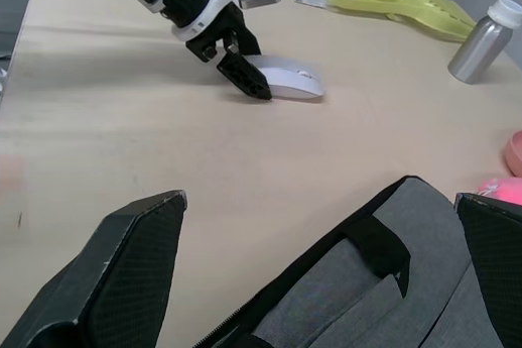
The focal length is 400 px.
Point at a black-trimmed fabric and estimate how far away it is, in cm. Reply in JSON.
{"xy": [384, 253], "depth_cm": 28.4}
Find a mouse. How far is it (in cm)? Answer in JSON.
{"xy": [292, 80], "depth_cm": 43.4}
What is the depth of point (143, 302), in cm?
7.3
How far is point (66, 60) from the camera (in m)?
0.374
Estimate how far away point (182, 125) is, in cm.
36.0
